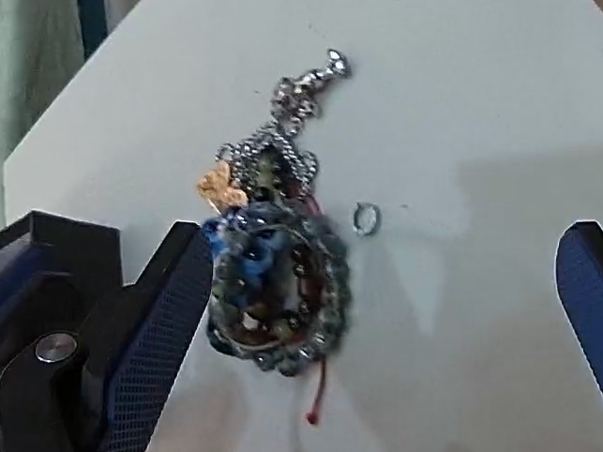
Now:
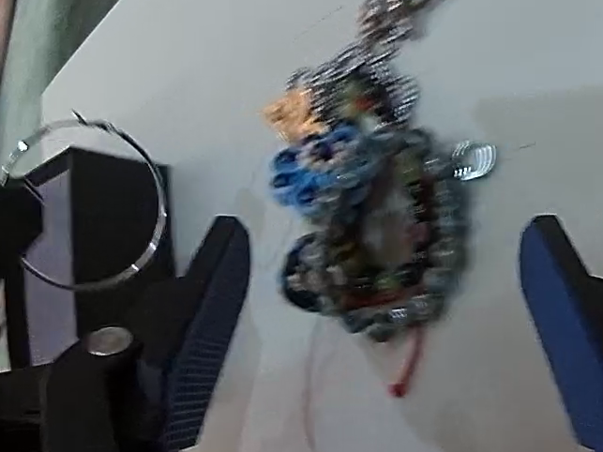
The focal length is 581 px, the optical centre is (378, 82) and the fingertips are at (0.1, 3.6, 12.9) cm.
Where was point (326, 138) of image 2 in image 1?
[242, 207]
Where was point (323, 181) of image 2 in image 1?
[235, 242]
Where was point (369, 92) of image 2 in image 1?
[278, 165]
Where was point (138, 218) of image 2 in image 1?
[92, 276]
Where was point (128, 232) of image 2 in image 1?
[84, 288]
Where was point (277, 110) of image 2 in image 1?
[206, 180]
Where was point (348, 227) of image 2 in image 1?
[253, 281]
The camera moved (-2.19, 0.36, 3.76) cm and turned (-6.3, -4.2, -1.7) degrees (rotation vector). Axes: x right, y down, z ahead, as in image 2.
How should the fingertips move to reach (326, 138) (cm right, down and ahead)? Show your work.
Match in image 1: (242, 207)
Lens distortion: too large to triangulate
Depth by eye ≈ 20.1 cm
Right of the camera = (x - centre x) * depth / focal length = (326 - 378) * 20.1 / 581 = -1.8 cm
Down from the camera = (y - centre y) * depth / focal length = (138 - 82) * 20.1 / 581 = 1.9 cm
From the fingertips = (right, down, depth) - fingertips = (-1.8, 1.9, 20.1) - (0.1, 3.6, 12.9) = (-1.9, -1.7, 7.2) cm
Would closing now pinch that exact spot? no
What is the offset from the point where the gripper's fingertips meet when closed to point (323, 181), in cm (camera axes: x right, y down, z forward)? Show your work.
Match in image 1: (235, 242)
Lens distortion: too large to triangulate
Depth by eye ≈ 18.8 cm
Right of the camera = (x - centre x) * depth / focal length = (323 - 378) * 18.8 / 581 = -1.8 cm
Down from the camera = (y - centre y) * depth / focal length = (181 - 82) * 18.8 / 581 = 3.2 cm
From the fingertips = (right, down, depth) - fingertips = (-1.8, 3.2, 18.8) - (0.1, 3.6, 12.9) = (-1.9, -0.4, 5.9) cm
Would closing now pinch that exact spot? no
